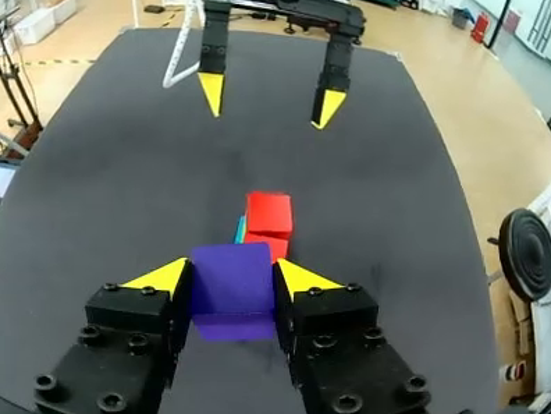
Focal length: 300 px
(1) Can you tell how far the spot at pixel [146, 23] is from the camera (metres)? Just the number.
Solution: 2.052
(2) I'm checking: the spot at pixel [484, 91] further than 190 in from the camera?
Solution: No.
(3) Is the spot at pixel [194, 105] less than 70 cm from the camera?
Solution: Yes.
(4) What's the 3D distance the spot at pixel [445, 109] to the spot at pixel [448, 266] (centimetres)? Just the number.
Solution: 200.0
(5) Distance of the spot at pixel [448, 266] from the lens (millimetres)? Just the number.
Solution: 329
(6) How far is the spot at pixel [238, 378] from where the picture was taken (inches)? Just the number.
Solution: 9.6
